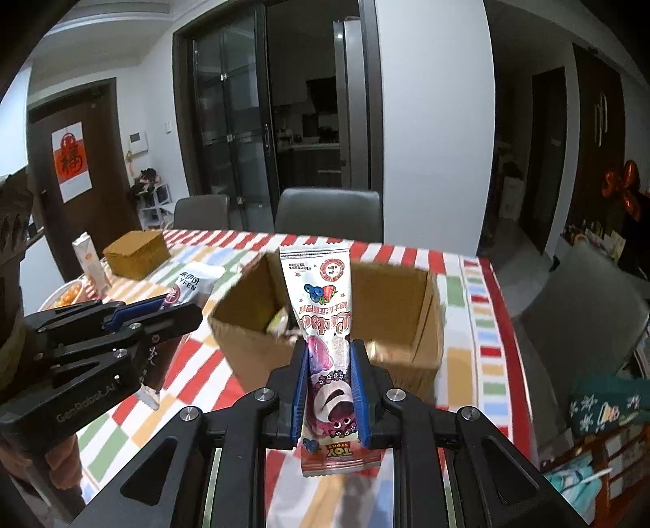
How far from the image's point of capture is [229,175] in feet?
5.601

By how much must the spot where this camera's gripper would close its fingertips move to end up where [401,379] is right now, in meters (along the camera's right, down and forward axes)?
(0.061, 0.048, 0.066)

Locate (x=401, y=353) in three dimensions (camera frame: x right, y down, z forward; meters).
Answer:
(0.111, 0.113, 0.361)

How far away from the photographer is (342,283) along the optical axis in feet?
0.431

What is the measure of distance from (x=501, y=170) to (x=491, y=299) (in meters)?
3.272

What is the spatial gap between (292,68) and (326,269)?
3.871m

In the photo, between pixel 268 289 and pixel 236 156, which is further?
pixel 236 156

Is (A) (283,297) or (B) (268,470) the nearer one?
(B) (268,470)

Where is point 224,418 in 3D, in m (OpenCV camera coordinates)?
(-0.035, 0.046, 0.069)

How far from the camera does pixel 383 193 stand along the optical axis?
4.318 ft

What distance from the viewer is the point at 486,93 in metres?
0.786

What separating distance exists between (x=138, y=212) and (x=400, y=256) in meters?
2.385

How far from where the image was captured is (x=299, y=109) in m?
3.036

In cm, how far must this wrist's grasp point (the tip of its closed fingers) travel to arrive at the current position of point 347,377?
2.5

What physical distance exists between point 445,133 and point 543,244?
6.556ft

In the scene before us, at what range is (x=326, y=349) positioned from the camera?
11.4 cm

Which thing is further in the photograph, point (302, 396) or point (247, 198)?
point (247, 198)

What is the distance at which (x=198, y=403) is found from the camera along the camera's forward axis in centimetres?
30.3

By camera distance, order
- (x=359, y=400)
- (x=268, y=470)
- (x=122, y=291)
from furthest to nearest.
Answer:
(x=122, y=291) > (x=268, y=470) > (x=359, y=400)

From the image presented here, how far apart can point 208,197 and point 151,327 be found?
94.2cm

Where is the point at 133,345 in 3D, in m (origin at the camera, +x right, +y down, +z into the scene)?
(-0.091, 0.031, 0.088)

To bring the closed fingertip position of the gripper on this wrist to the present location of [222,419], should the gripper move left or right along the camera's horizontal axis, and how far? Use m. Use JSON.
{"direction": "left", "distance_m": 0.036}

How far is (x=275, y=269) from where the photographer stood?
0.356 meters

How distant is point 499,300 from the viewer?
0.444 m

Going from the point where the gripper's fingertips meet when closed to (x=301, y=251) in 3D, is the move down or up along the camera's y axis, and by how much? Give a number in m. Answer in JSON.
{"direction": "up", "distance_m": 0.053}

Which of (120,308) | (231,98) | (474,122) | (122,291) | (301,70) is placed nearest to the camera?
(120,308)

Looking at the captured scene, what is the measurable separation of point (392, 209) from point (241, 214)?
1180 mm
